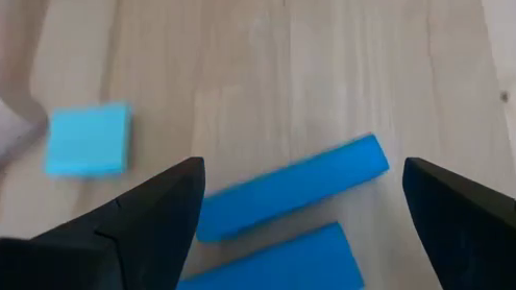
**Will the fingertips go beyond the light blue block at (89,130) if the gripper is pushed forward 0.026 m? Format: JSON**
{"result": false}

**Relative to the light blue block at (89,130), which way is the blue bar at (304,268) in the photo: right or left? Format: JSON**
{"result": "right"}

**For moving the light blue block at (89,130) to the blue bar at (304,268), state the direction in the image: up or down. Format: JSON**
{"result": "down"}

